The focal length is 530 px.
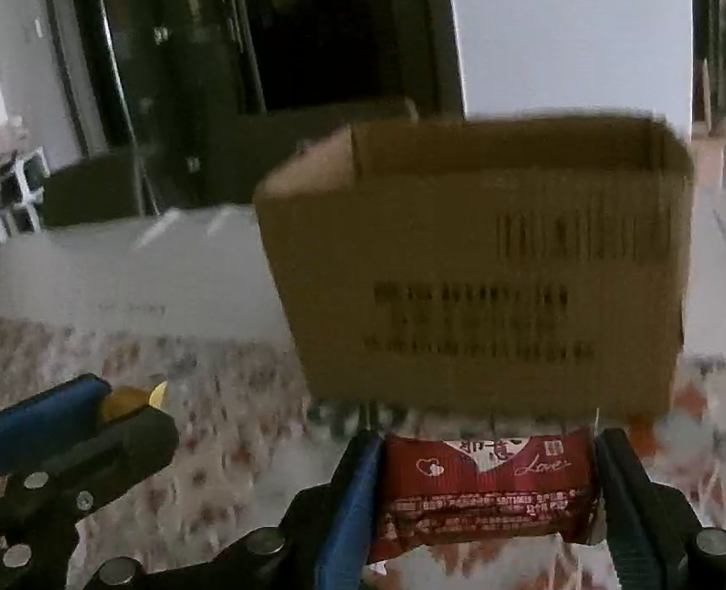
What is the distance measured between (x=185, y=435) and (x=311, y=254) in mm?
181

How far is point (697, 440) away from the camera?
24.7 centimetres

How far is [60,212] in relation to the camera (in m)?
0.984

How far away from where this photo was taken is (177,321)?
1.676ft

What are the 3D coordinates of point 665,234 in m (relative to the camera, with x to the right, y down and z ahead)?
(0.133, -0.028, 0.204)

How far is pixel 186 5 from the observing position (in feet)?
5.010

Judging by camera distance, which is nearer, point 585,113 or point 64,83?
point 585,113

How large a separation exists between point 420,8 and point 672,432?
1.341 meters

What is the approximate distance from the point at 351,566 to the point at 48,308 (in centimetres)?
71.2

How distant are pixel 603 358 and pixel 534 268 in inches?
2.53

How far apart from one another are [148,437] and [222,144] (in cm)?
74.7

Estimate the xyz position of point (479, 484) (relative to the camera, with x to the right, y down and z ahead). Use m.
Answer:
(0.022, 0.039, 0.100)

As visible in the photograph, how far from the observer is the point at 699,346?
0.307 m

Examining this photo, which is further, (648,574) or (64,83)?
(64,83)

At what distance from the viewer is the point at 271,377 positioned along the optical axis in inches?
15.73

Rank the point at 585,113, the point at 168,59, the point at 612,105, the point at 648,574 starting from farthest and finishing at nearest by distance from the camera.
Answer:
the point at 168,59, the point at 612,105, the point at 585,113, the point at 648,574

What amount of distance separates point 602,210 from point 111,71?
6.784 ft

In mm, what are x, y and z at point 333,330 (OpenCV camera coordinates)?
(-18, 21, 312)

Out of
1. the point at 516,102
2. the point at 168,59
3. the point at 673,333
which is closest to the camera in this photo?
the point at 673,333

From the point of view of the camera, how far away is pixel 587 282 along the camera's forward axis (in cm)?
23.2

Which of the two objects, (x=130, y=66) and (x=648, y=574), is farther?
(x=130, y=66)

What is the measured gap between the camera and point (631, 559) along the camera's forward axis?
0.073 meters

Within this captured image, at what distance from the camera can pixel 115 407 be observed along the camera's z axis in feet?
0.418
